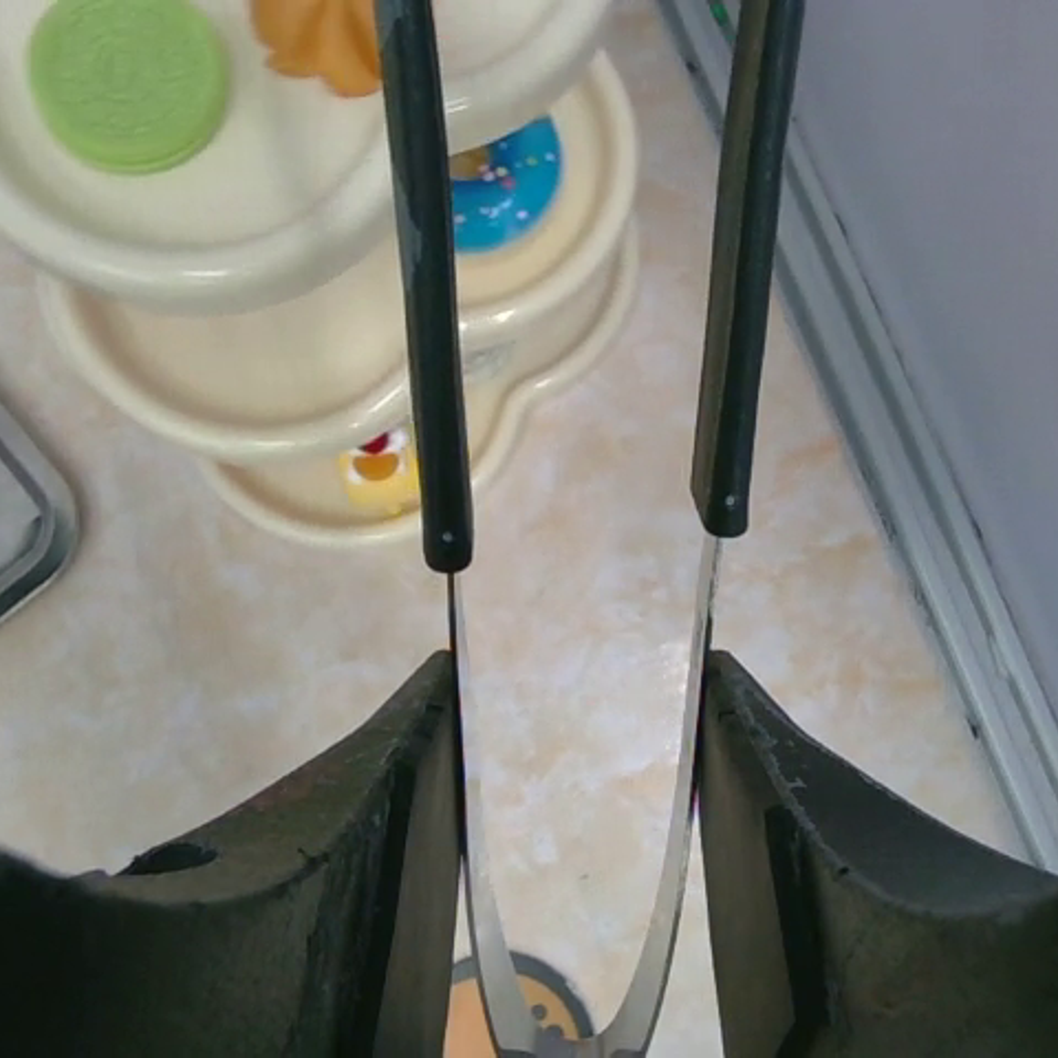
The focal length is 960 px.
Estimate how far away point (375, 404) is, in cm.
32.8
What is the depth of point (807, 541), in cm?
47.1
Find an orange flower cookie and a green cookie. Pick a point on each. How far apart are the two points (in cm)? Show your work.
Orange flower cookie: pixel (305, 42), depth: about 23.0 cm
Green cookie: pixel (128, 60), depth: about 22.2 cm
Gap in the image plane: about 4.0 cm
Depth gap = 23.0 - 22.2 = 0.8 cm
Straight-line distance = sqrt(gap in the image plane^2 + depth gap^2) = sqrt(4.0^2 + 0.8^2) = 4.1 cm
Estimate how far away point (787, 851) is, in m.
0.079
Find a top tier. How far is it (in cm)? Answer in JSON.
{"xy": [225, 232], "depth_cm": 22.4}
